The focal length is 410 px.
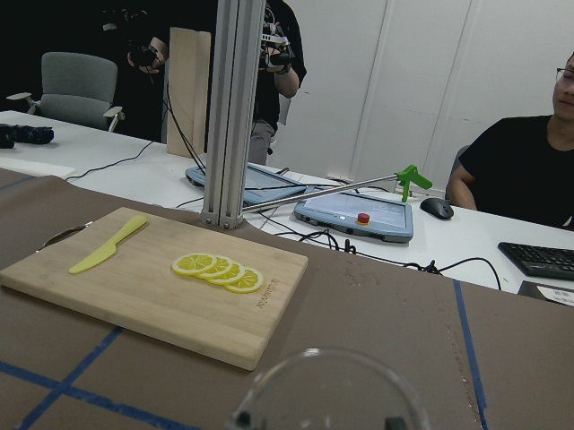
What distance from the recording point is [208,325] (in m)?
0.46

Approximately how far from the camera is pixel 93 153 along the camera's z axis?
1295 millimetres

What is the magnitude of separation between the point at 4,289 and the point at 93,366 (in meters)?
0.18

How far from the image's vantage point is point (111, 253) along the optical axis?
1.835 feet

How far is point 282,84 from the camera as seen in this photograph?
1.68 meters

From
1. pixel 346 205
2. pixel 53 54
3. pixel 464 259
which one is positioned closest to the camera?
pixel 464 259

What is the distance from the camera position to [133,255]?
1.870ft

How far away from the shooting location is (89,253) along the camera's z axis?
0.56 metres

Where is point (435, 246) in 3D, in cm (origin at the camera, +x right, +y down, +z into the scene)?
(36.2, 8.1, 101.8)

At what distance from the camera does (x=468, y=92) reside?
2308 millimetres

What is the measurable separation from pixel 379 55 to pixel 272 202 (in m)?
1.66

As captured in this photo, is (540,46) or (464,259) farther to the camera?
(540,46)

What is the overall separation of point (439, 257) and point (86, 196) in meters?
0.77

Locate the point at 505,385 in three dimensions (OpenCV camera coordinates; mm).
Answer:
(246, 195, 468)

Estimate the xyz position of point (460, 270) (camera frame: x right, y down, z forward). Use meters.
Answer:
(0.385, 0.126, 0.927)

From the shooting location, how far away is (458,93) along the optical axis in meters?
2.32

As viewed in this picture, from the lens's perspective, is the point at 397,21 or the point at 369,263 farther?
the point at 397,21

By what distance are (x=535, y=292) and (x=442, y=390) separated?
1.353 ft

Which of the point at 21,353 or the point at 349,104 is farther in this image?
the point at 349,104

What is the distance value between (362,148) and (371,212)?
1.54 metres

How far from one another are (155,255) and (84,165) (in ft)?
2.50

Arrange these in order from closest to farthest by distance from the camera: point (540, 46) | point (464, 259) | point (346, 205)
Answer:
point (464, 259) → point (346, 205) → point (540, 46)

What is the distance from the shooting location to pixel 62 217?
2.218ft
